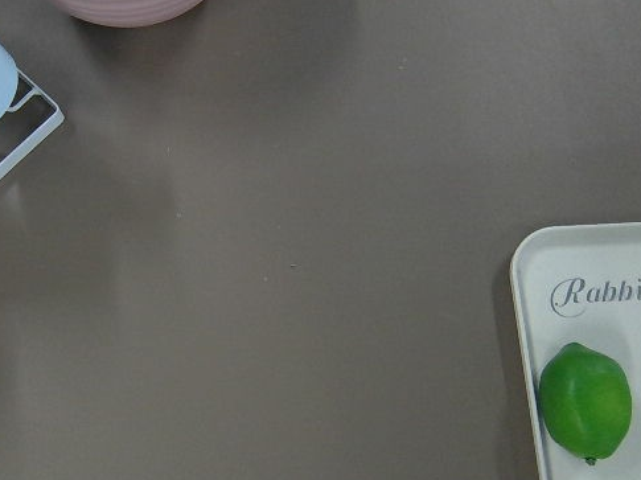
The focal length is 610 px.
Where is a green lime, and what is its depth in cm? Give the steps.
Location: (586, 403)
Opposite edges: (560, 444), (610, 359)
Size in pixels = sqrt((610 - 560)^2 + (444 - 359)^2) = 99 px
Real size: about 6.2 cm
Depth = focal length * real size / size in pixels = 610 * 6.2 / 99 = 38.2 cm
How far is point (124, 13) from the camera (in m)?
0.412
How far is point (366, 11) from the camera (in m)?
0.474
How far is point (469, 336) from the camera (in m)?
0.423
